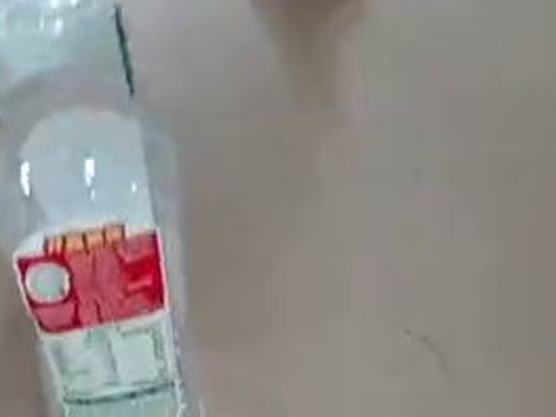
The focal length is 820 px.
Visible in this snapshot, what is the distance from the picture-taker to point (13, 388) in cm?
33.0

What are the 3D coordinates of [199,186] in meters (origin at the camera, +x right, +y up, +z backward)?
(-0.044, 0.012, -0.447)

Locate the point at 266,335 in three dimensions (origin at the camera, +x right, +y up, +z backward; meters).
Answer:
(-0.006, -0.055, -0.357)

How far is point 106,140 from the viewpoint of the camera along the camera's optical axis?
22.0 centimetres

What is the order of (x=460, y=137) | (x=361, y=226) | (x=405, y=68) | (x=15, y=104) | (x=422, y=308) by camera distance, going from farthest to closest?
(x=405, y=68) → (x=460, y=137) → (x=361, y=226) → (x=422, y=308) → (x=15, y=104)

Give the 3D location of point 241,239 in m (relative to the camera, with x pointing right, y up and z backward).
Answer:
(-0.019, -0.015, -0.411)

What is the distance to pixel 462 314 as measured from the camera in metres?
0.37

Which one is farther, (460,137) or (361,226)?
(460,137)

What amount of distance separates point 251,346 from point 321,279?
53 millimetres

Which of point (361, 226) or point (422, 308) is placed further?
point (361, 226)

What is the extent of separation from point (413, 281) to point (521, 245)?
5.8cm

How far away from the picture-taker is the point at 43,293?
0.751ft

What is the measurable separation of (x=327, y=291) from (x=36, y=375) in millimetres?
134

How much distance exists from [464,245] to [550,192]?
0.214ft

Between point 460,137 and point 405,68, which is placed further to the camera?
point 405,68

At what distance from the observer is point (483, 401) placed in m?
0.33

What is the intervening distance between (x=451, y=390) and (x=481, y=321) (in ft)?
0.14

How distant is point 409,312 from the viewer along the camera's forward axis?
0.37 m

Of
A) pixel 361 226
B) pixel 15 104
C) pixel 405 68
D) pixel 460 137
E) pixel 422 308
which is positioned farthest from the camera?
pixel 405 68

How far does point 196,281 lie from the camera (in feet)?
1.26

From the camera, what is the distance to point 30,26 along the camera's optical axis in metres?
0.20

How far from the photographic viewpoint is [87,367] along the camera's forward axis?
0.25 m

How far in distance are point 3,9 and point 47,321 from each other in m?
0.09
